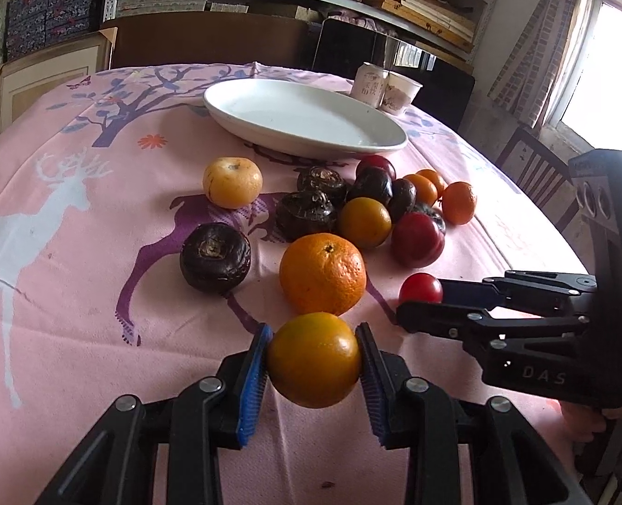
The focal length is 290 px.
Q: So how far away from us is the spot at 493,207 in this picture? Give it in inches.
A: 13.3 inches
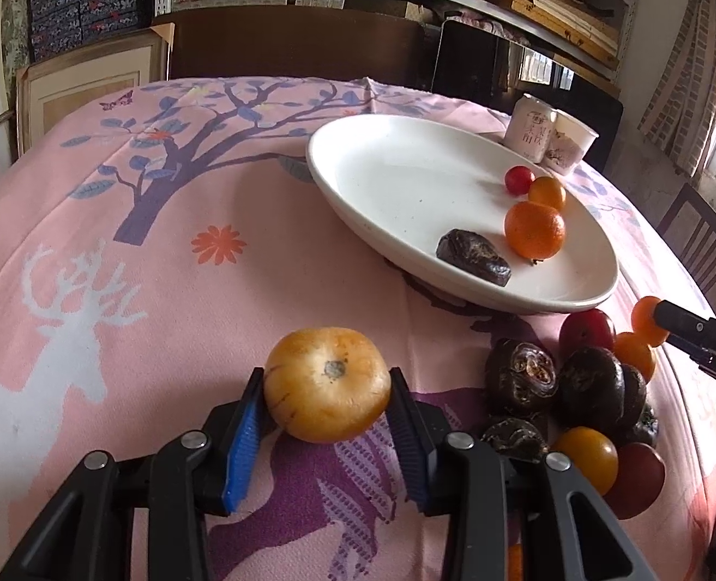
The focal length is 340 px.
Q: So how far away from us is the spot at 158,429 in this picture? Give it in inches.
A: 4.2 inches
